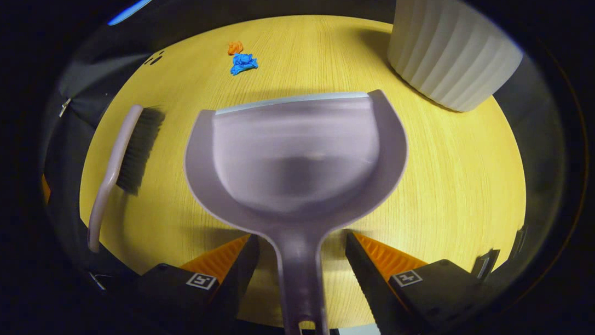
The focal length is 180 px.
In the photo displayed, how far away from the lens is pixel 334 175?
0.498 ft

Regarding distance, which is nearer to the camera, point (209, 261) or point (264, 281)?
point (209, 261)

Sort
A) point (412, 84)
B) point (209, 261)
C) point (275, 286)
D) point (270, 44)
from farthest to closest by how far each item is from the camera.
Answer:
1. point (270, 44)
2. point (412, 84)
3. point (275, 286)
4. point (209, 261)

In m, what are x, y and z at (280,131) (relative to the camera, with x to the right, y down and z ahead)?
(-0.017, -0.040, 0.168)

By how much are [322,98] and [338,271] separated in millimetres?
189

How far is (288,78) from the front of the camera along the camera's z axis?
0.669 feet

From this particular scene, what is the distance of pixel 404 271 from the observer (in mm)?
71

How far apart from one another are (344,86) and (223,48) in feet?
0.905

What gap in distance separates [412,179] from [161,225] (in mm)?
285

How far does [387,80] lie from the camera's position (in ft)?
0.639

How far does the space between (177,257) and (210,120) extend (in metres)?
0.183

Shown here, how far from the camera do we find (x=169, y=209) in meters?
0.156

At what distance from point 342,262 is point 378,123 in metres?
0.153

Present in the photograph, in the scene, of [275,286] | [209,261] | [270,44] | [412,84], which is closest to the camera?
[209,261]

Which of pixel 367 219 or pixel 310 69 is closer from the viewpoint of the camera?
pixel 367 219

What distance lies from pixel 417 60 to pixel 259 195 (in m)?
0.255

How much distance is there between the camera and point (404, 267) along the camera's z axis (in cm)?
7.5

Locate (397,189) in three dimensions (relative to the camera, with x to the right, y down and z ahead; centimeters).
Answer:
(9.5, 2.5, 14.7)

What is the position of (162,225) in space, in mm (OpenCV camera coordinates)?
(-160, 79, 150)

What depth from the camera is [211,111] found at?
0.574 ft

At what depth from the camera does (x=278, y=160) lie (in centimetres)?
16.0

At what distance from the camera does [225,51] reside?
251 millimetres

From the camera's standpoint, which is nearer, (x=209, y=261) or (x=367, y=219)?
(x=209, y=261)
